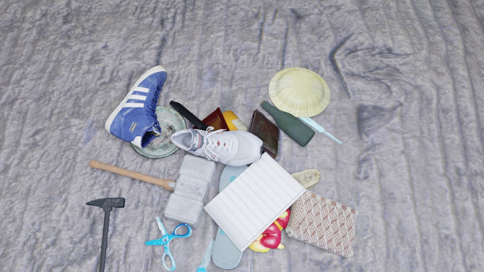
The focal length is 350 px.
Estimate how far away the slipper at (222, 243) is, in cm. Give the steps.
Edge pixels: (231, 165), (226, 269)
True size parallel to the image plane: about 25.9 cm
Apparent size = sqrt((231 - 226)^2 + (269 - 165)^2) = 104 px
Distance = focal length * true size / apparent size = 350 * 25.9 / 104 = 87.2 cm
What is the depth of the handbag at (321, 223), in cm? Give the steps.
Edge pixels: (290, 210), (354, 234)
True size parallel to the image plane: about 16.8 cm
Apparent size = sqrt((354 - 290)^2 + (234 - 210)^2) = 68 px
Distance = focal length * true size / apparent size = 350 * 16.8 / 68 = 86.5 cm
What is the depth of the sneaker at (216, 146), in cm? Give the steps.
Edge pixels: (171, 140), (262, 151)
True size parallel to the image plane: about 22.2 cm
Apparent size = sqrt((262 - 171)^2 + (151 - 140)^2) = 92 px
Distance = focal length * true size / apparent size = 350 * 22.2 / 92 = 84.5 cm
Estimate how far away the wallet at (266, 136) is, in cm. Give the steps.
Edge pixels: (255, 109), (275, 158)
True size parallel to the image plane: about 14.3 cm
Apparent size = sqrt((275 - 255)^2 + (158 - 109)^2) = 53 px
Distance = focal length * true size / apparent size = 350 * 14.3 / 53 = 94.4 cm
